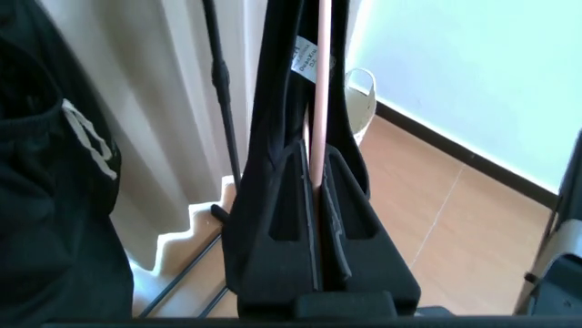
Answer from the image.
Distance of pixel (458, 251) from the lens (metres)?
about 1.194 m
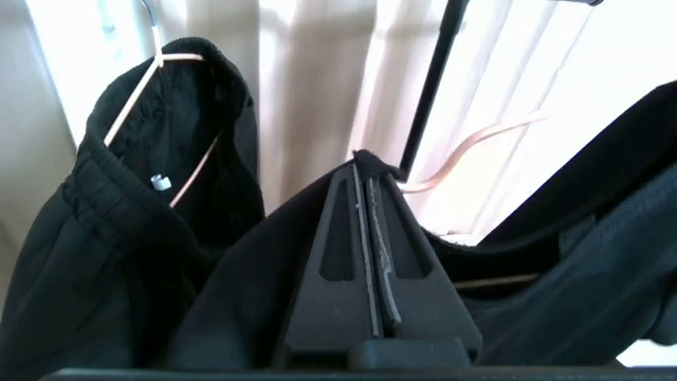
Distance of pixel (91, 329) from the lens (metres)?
about 0.211 m
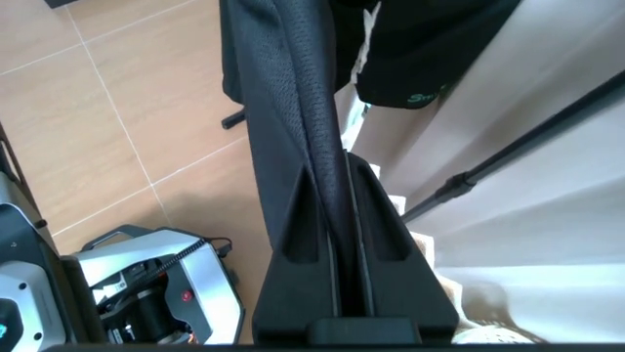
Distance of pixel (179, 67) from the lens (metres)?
about 1.387 m
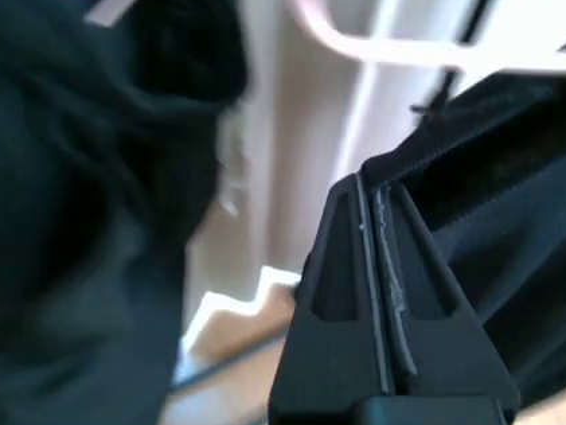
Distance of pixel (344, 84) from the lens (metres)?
about 0.679 m
